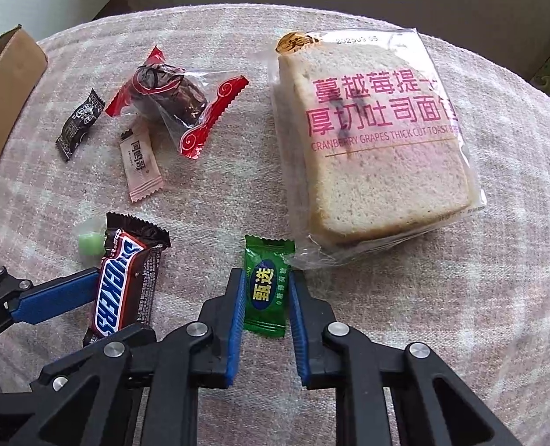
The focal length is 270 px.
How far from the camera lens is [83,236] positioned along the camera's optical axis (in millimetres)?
132

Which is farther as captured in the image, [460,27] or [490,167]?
[460,27]

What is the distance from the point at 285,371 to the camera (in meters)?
0.116

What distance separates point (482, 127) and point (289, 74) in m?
0.145

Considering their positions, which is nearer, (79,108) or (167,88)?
(167,88)

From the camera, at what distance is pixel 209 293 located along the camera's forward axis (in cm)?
12.7

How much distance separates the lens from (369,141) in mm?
104

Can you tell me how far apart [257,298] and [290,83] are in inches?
4.06

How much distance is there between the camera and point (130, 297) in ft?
0.360

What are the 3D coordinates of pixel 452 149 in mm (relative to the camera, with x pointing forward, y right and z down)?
(98, 79, -31)

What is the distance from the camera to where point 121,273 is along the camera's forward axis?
0.360ft

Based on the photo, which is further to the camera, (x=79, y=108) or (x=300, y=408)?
(x=79, y=108)

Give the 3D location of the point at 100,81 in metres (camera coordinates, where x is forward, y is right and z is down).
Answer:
(0.160, -0.138, -0.111)

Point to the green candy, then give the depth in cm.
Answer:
(267, 287), 12.0 cm

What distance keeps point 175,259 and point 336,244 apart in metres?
0.080

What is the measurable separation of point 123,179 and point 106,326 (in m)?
0.085

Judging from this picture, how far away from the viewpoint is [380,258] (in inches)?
5.01

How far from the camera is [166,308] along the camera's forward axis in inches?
4.90
